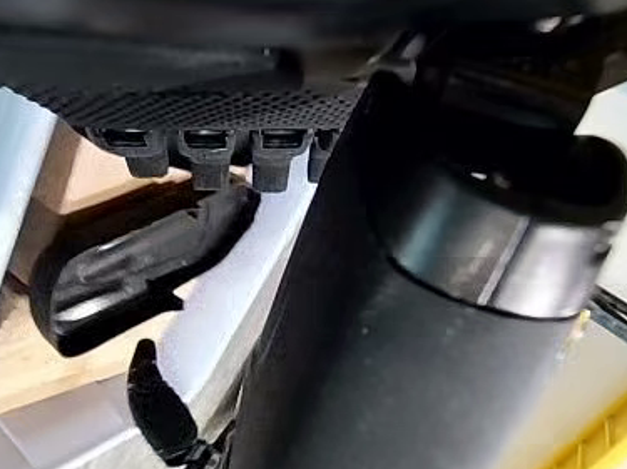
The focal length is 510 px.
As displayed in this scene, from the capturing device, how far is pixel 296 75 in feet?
0.194

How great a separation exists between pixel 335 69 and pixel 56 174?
0.394 meters

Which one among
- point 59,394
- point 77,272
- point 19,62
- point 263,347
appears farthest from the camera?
point 59,394

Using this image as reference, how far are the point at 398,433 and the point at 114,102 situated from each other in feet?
0.228

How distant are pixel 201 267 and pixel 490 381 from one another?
0.514 metres

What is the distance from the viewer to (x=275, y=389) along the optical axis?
3.01 inches

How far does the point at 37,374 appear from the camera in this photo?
513mm

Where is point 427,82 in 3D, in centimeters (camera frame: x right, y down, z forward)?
(1.3, -1.7, 5.8)

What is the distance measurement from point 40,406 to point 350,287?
610mm

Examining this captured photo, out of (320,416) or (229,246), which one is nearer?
(320,416)

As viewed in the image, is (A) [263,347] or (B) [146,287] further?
(B) [146,287]

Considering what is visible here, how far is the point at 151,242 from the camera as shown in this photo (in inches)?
18.56

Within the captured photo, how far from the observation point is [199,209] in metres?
0.507

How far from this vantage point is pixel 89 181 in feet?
1.310

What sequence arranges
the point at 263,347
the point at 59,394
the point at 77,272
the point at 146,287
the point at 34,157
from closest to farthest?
the point at 263,347 < the point at 34,157 < the point at 77,272 < the point at 146,287 < the point at 59,394

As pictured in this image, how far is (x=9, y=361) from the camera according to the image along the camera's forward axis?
46.5cm

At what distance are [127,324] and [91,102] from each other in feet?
1.388

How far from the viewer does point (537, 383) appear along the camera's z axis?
0.224 feet

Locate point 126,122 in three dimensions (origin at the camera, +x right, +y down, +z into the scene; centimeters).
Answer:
(-3.5, -2.1, 9.1)

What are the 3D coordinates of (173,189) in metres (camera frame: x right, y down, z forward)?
(-0.135, -0.042, 0.471)

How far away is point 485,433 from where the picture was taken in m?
0.069
